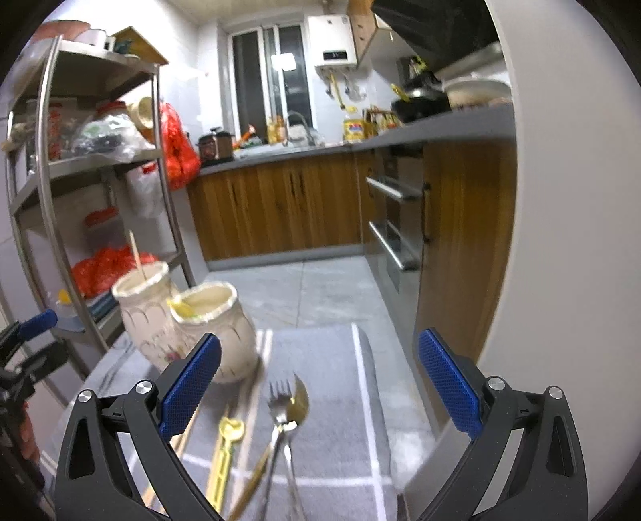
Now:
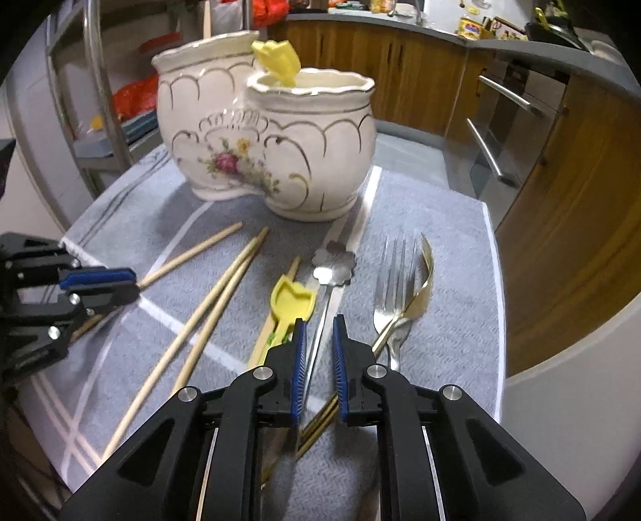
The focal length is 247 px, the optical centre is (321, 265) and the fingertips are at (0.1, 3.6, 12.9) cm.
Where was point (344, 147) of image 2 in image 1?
[230, 343]
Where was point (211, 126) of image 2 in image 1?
[159, 338]
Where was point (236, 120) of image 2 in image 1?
[172, 334]
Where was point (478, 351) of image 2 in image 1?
[347, 428]
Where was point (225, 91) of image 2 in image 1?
[161, 317]
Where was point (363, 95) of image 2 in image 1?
[230, 311]
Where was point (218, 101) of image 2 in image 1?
[159, 323]
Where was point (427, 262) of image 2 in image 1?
[299, 389]
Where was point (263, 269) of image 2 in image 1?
[211, 414]
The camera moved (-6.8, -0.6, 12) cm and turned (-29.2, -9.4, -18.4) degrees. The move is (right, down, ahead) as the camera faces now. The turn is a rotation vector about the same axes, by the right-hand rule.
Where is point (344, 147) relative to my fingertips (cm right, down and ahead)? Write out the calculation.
Same point in image 1: (230, 343)
Lens distortion: too large to triangulate
Depth ≈ 12.9 cm
Right of the camera ≈ 1.3 cm
Down from the camera ≈ -6.7 cm
Offset = (right, down, depth) − fingertips = (1.3, -6.7, 12.9) − (0.1, 3.6, 12.9) = (1.2, -10.3, 0.0) cm
Between the fingers? no
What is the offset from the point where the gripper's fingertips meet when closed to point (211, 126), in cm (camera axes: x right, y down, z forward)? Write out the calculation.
Same point in image 1: (159, 338)
Lens distortion: too large to triangulate
Depth ≈ 13.1 cm
Right of the camera ≈ -7.2 cm
Down from the camera ≈ -9.1 cm
Offset = (right, down, depth) − fingertips = (-7.2, -9.1, 13.1) − (0.1, 3.6, 12.9) = (-7.3, -12.7, 0.2) cm
Between the fingers? no
